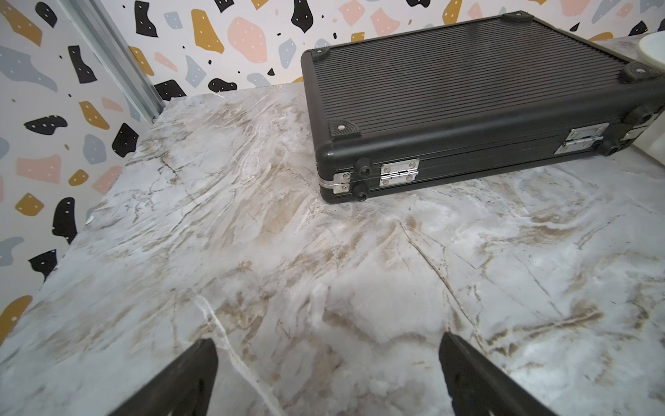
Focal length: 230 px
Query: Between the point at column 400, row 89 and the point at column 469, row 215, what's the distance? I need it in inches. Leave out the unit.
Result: 4.8
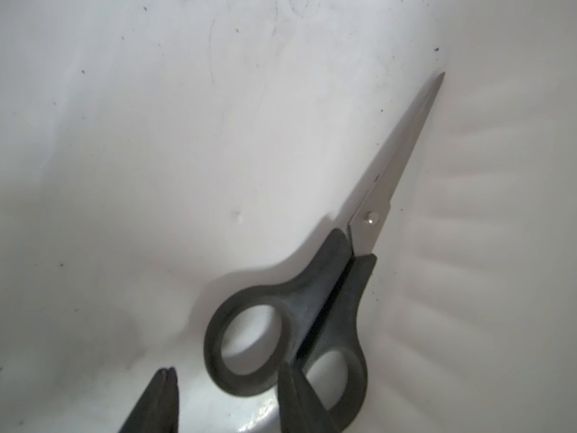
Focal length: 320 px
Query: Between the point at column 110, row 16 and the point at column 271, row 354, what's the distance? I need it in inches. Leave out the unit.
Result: 4.8
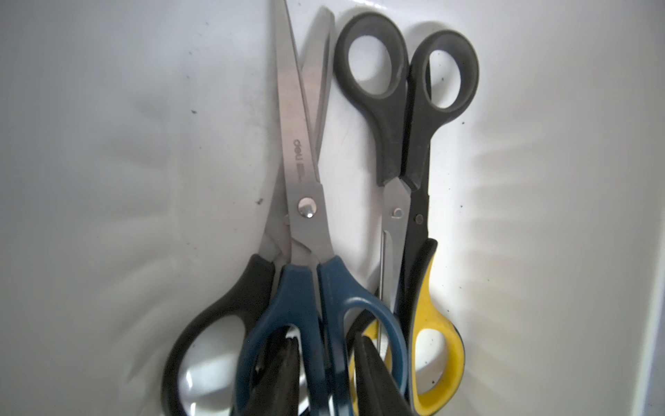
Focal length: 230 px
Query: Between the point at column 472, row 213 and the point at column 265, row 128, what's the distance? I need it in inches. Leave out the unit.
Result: 4.4
